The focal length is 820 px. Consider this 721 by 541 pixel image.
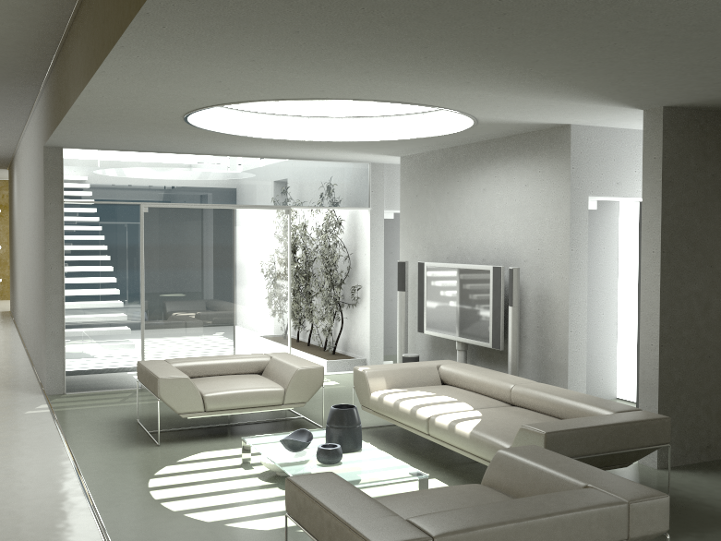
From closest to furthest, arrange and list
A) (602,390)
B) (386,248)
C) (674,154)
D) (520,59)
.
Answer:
(520,59) < (674,154) < (602,390) < (386,248)

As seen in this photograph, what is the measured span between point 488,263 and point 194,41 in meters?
4.63

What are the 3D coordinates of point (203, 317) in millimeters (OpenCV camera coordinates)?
(-1841, 547, 9663)

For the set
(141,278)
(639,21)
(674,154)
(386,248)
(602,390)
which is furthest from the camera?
(386,248)

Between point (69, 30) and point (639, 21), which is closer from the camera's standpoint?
point (639, 21)

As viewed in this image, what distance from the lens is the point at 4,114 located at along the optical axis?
35.1 ft

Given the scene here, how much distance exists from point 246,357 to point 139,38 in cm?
429

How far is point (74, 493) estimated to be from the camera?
5.55m

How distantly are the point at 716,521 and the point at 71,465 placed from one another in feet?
14.9

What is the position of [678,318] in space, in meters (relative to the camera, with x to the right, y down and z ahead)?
(2.39, 0.37, 6.11)

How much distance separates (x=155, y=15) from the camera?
3641mm

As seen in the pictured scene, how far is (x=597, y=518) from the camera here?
11.4 feet

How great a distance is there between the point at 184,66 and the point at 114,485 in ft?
9.60

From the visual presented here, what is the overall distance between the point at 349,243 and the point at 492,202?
349cm

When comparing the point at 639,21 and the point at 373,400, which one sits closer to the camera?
the point at 639,21

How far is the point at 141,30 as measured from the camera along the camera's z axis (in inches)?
154

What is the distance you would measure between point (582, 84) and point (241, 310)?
572 cm

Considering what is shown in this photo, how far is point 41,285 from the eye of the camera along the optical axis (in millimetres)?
9539

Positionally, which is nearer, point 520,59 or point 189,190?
point 520,59

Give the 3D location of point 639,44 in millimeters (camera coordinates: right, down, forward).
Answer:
(1408, -1140, 4098)

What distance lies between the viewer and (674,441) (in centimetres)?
614

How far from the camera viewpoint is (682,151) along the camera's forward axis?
6.07 metres

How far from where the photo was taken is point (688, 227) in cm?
612
